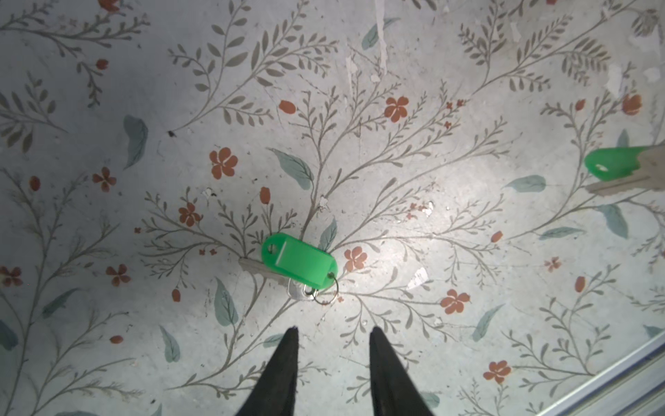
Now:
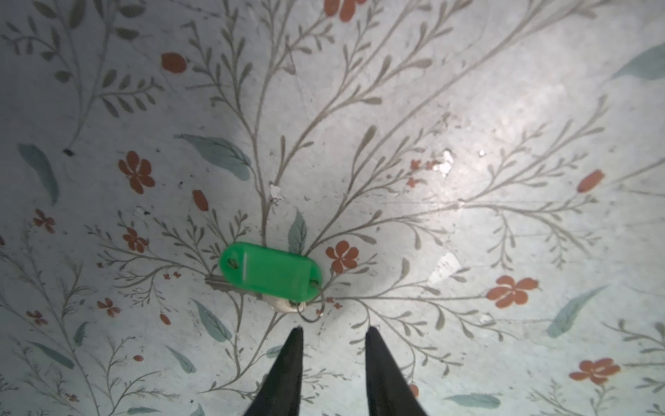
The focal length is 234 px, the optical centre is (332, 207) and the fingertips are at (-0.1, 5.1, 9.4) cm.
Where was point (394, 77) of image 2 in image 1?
[411, 156]
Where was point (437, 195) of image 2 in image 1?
[421, 227]
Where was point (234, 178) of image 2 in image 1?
[297, 186]
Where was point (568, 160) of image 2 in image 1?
[487, 222]
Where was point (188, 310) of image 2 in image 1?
[206, 288]
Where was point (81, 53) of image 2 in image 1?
[225, 80]
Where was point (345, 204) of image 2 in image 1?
[366, 221]
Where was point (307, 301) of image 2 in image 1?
[319, 291]
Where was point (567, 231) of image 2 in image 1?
[485, 264]
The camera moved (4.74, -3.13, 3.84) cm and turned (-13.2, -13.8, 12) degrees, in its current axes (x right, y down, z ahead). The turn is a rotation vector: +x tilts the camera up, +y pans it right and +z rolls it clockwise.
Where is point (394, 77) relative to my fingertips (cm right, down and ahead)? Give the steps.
Same point in image 1: (411, 156)
Lens distortion: small
With the camera's turn undone = (411, 156) rotated by (13.2, 13.8, -12) degrees = (470, 59)
Parallax in x = 470 - 394 = 76 px
Pixels from centre = 470 - 332 = 138 px
Depth = (focal length · move right - pixels from centre · move ahead) / parallax = (234 · 4.74 - 138 · 3.84) / 76 = (1109.16 - 529.92) / 76 = 579.24 / 76 = 7.6 cm
Right of the camera ≈ 2.0 cm
Down from the camera ≈ -4.0 cm
Offset = (right, down, depth) - fingertips = (2.0, -4.0, 7.6) - (-0.1, 5.1, 9.4) = (2.1, -9.1, -1.8) cm
Would closing now pinch that exact spot? no
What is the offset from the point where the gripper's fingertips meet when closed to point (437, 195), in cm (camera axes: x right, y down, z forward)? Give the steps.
Same point in image 1: (421, 227)
Lens distortion: small
With the camera's turn undone = (421, 227) rotated by (13.2, 13.8, -12) degrees = (492, 143)
Parallax in x = 492 - 437 = 55 px
Pixels from centre = 492 - 332 = 160 px
Depth = (focal length · move right - pixels from centre · move ahead) / parallax = (234 · 4.74 - 160 · 3.84) / 55 = (1109.16 - 614.4) / 55 = 494.76 / 55 = 9.0 cm
Right of the camera = (x - centre x) · depth / focal length = (437 - 332) · 9.0 / 234 = 4.0 cm
Down from the camera = (y - centre y) · depth / focal length = (195 - 207) · 9.0 / 234 = -0.5 cm
Offset = (right, down, depth) - fingertips = (4.0, -0.5, 9.0) - (-0.1, 5.1, 9.4) = (4.1, -5.6, -0.4) cm
Would closing now pinch that exact spot? no
